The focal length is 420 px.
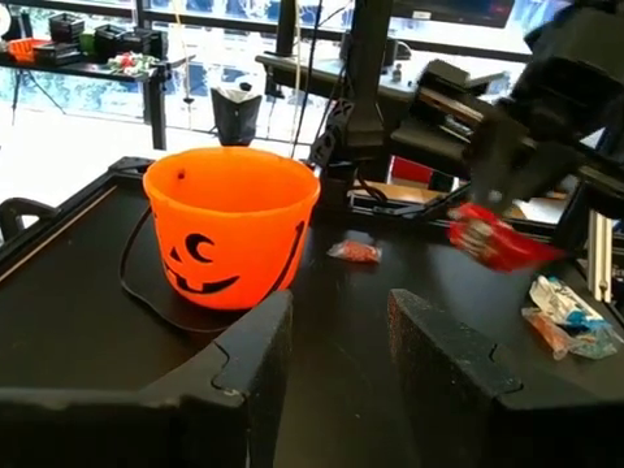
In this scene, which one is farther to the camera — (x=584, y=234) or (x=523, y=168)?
(x=584, y=234)

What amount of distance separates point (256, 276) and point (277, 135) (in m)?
3.07

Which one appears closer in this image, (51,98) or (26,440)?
(26,440)

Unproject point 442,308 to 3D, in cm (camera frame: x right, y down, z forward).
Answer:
(15.4, 8.9, 50.6)

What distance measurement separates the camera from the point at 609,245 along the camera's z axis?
1.935ft

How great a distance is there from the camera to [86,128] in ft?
10.71

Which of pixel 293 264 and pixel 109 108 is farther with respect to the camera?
pixel 109 108

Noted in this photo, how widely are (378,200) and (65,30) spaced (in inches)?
77.03

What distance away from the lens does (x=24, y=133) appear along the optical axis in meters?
3.02

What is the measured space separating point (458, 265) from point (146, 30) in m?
2.11

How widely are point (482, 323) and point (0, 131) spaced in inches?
143.27

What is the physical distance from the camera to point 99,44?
6.267 feet

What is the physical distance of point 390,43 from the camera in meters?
1.11

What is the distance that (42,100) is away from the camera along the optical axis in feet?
11.13

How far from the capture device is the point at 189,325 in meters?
0.42

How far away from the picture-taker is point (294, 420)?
13.74 inches

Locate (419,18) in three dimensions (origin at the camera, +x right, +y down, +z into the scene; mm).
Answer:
(225, -455, 904)

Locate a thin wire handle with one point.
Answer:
(121, 277)
